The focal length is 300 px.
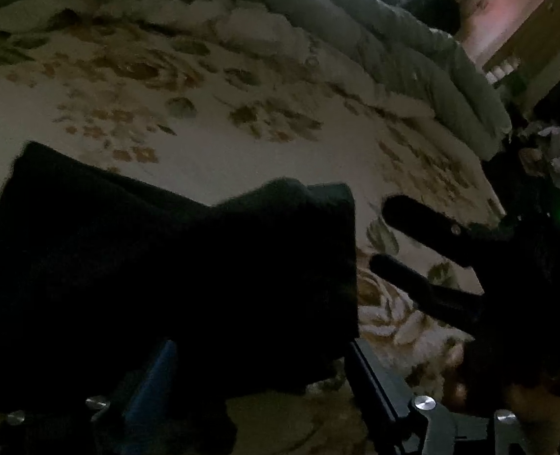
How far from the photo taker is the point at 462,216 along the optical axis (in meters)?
0.566

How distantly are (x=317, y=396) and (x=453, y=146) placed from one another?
2.603 feet

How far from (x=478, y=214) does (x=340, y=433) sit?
0.629 metres

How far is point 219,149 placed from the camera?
0.340m

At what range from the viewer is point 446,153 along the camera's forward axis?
0.756 m

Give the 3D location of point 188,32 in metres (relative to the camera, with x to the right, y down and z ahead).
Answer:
(-0.171, -0.393, 0.495)

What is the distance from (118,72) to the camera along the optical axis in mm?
351

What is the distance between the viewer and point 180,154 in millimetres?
308

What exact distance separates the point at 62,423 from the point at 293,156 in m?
0.380

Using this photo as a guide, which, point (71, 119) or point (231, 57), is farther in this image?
point (231, 57)

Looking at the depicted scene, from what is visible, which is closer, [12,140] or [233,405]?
[233,405]

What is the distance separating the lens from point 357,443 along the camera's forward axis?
221mm

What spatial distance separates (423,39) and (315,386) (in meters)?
0.861

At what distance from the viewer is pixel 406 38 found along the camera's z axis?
25.59 inches

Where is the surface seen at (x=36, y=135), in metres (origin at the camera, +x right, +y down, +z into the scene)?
(-0.254, -0.108, 0.237)

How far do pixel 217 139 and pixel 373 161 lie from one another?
277 mm

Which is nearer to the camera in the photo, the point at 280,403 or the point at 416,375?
the point at 280,403

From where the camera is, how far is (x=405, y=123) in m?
0.746

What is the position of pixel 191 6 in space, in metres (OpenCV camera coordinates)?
(-0.165, -0.452, 0.475)

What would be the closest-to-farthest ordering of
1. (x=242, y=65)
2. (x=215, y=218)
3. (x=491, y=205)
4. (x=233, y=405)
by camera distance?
(x=215, y=218)
(x=233, y=405)
(x=242, y=65)
(x=491, y=205)

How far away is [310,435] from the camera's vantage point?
8.06 inches

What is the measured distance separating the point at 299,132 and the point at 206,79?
16.7 cm

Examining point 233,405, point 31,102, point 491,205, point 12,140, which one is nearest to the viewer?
point 233,405
